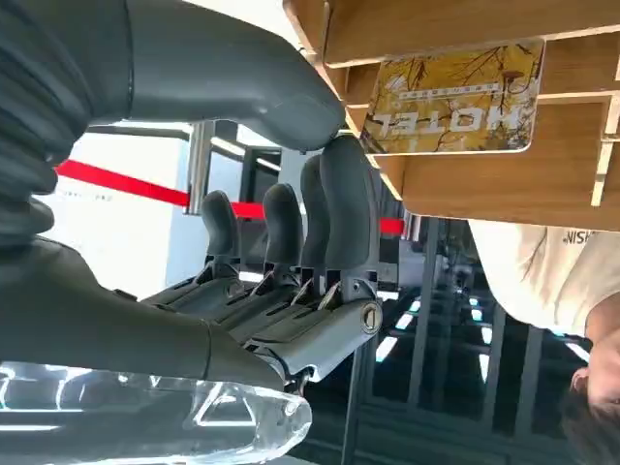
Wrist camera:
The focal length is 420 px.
(1) How far apart are the point at [616, 166] and the card at [454, 97] in real space, point to point in m? Just the number.
Solution: 0.11
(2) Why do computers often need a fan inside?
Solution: A fan moves air over the parts to carry away heat so they don't get too hot.
(3) What's the depth to the card at [454, 97] in m? Just the number.
Solution: 0.13
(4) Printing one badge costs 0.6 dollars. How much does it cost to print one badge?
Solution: Printing one badge costs 0.6 dollars.
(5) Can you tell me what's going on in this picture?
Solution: The view is upside down and shows a dark grey robotic hand near a yellow card printed HOTEL on a wooden surface, with a person in a light shirt and a red barrier strap in the background.
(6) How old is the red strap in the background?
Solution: I can't tell from the photo.
(7) Checking: how far is the point at [483, 397] from my camera right now in m? Just the number.
Solution: 3.18
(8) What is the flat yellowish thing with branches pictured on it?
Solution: A card printed HOTEL.
